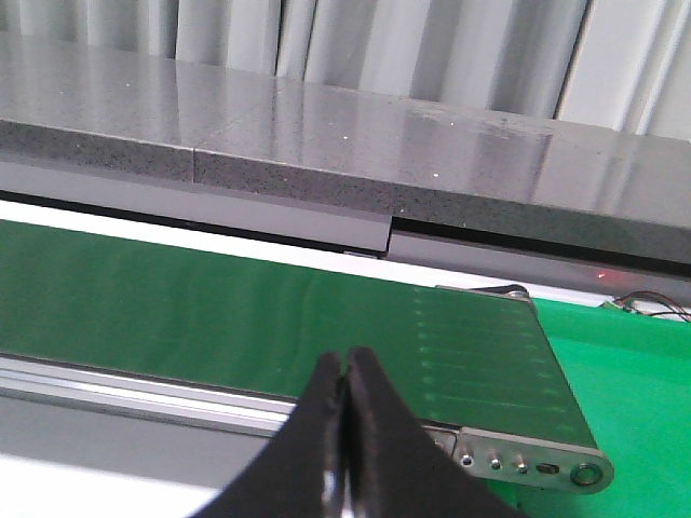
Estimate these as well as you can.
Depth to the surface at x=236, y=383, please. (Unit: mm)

About 284 millimeters from the camera.

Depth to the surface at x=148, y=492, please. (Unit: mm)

About 299 millimeters from the camera.

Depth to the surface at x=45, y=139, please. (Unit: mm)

About 570 millimeters from the camera.

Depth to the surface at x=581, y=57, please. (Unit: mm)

About 1032 millimeters from the camera.

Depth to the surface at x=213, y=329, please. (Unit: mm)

About 323 millimeters from the camera.

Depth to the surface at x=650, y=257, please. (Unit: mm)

About 563 millimeters from the camera.

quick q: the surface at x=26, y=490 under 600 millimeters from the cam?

Yes.

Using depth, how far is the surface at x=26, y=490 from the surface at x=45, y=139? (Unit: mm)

Close to 400 millimeters.

